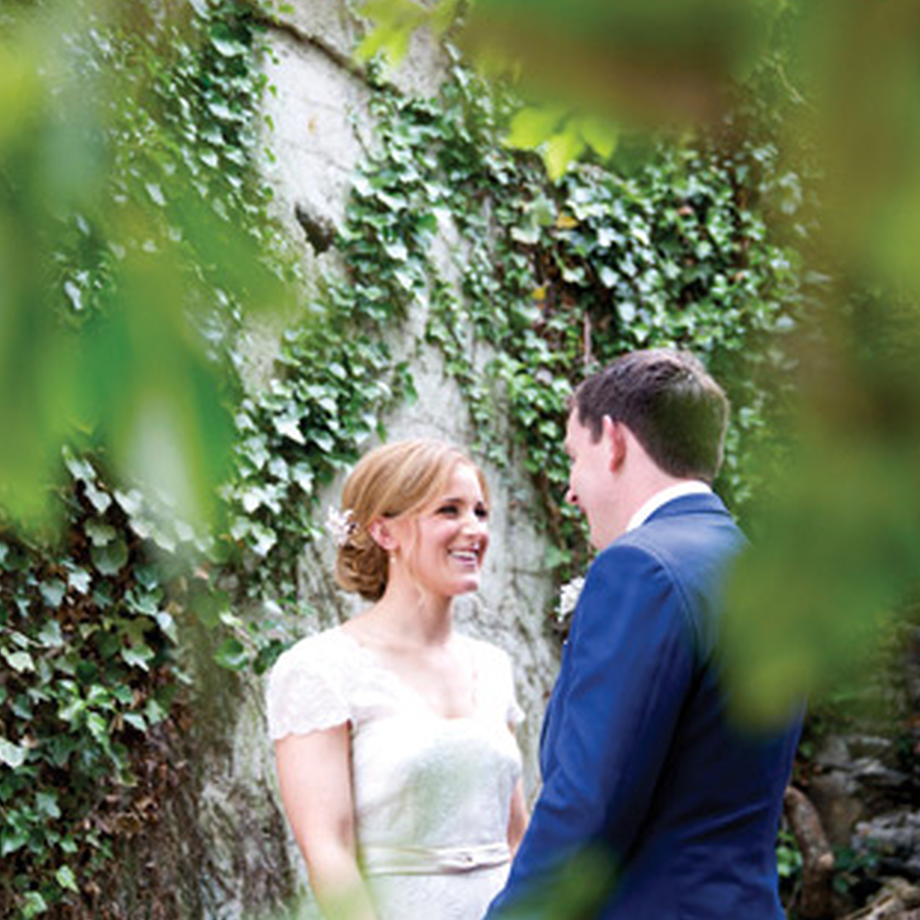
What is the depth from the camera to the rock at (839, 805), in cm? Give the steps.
Edges: (818, 774), (849, 843)
Real size across the line of sight ≈ 32.0 cm
Size in the image = √((849 - 818)² + (843 - 774)²) = 76 px
Focal length ≈ 1440 px
Depth = focal length · real size / size in the image = 1440 · 32.0 / 76 = 606.3 cm
